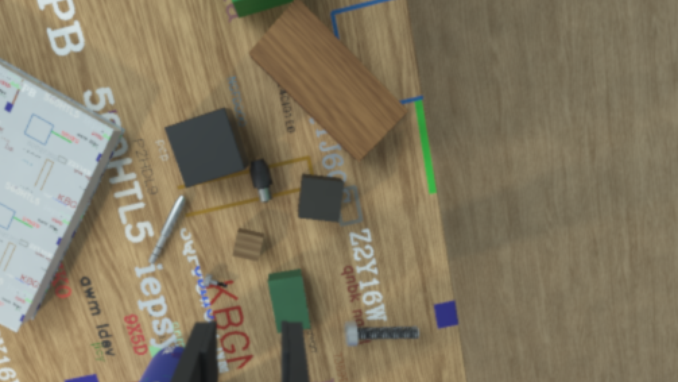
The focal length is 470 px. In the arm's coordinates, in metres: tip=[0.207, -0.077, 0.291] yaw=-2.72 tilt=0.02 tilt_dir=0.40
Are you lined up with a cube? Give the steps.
Cube: at (208, 146)
Going straight down, the gripper lands at: (271, 214)
Offset right in the image ≈ -0.046 m
Offset up in the image ≈ 0.060 m
Image right, in the arm's axes = (cos(yaw), sin(yaw)) = (cos(-2.72), sin(-2.72)) = (-0.912, -0.409)
Image up, in the arm's axes = (-sin(yaw), cos(yaw)) = (0.409, -0.912)
Move = offset right * image right + offset up * image up = -0.046 * (-0.912, -0.409) + 0.060 * (0.409, -0.912) = (0.066, -0.036) m
New position = tip + move = (0.207, -0.077) + (0.066, -0.036) = (0.273, -0.113) m
Length of the move = sqrt(0.066^2 + (-0.036)^2) = 0.075 m
Lined up (within 0.02 m)? 0.075 >= 0.02, so no
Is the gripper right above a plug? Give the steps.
Plug: at (262, 180)
Going straight down, the gripper lands at: (271, 214)
Offset right in the image ≈ -0.008 m
Offset up in the image ≈ 0.032 m
Image right, in the arm's axes = (cos(yaw), sin(yaw)) = (cos(-2.72), sin(-2.72)) = (-0.912, -0.409)
Image up, in the arm's axes = (-sin(yaw), cos(yaw)) = (0.409, -0.912)
Move = offset right * image right + offset up * image up = -0.008 * (-0.912, -0.409) + 0.032 * (0.409, -0.912) = (0.020, -0.026) m
New position = tip + move = (0.207, -0.077) + (0.020, -0.026) = (0.227, -0.103) m
Length of the move = sqrt(0.020^2 + (-0.026)^2) = 0.033 m
Lined up (within 0.02 m)? 0.033 >= 0.02, so no
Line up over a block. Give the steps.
Block: at (248, 244)
Going straight down, the gripper lands at: (271, 214)
Offset right in the image ≈ -0.019 m
Offset up in the image ≈ -0.025 m
Image right, in the arm's axes = (cos(yaw), sin(yaw)) = (cos(-2.72), sin(-2.72)) = (-0.912, -0.409)
Image up, in the arm's axes = (-sin(yaw), cos(yaw)) = (0.409, -0.912)
Move = offset right * image right + offset up * image up = -0.019 * (-0.912, -0.409) + (-0.025) * (0.409, -0.912) = (0.007, 0.031) m
New position = tip + move = (0.207, -0.077) + (0.007, 0.031) = (0.214, -0.046) m
Length of the move = sqrt(0.007^2 + 0.031^2) = 0.032 m
Lined up already (within 0.02 m)? 0.032 >= 0.02, so no
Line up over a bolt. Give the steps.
Bolt: at (213, 281)
Going straight down, the gripper lands at: (271, 214)
Offset right in the image ≈ -0.052 m
Offset up in the image ≈ -0.061 m
Image right, in the arm's axes = (cos(yaw), sin(yaw)) = (cos(-2.72), sin(-2.72)) = (-0.912, -0.409)
Image up, in the arm's axes = (-sin(yaw), cos(yaw)) = (0.409, -0.912)
Move = offset right * image right + offset up * image up = -0.052 * (-0.912, -0.409) + (-0.061) * (0.409, -0.912) = (0.022, 0.077) m
New position = tip + move = (0.207, -0.077) + (0.022, 0.077) = (0.229, 0.000) m
Length of the move = sqrt(0.022^2 + 0.077^2) = 0.080 m
Lined up already (within 0.02 m)? 0.080 >= 0.02, so no
